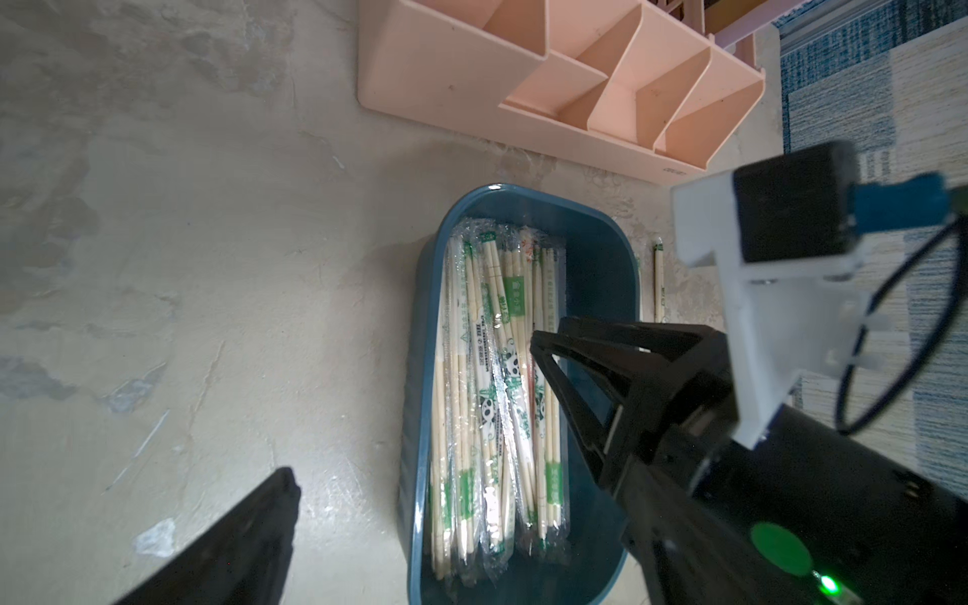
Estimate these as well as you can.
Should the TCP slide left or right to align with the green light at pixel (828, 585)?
Right, no doubt.
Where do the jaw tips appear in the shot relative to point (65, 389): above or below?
The jaw tips appear below point (65, 389) in the shot.
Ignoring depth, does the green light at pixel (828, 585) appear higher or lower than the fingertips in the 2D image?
The green light at pixel (828, 585) is lower in the 2D image.
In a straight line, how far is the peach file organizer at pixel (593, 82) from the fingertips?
25.3 centimeters away.
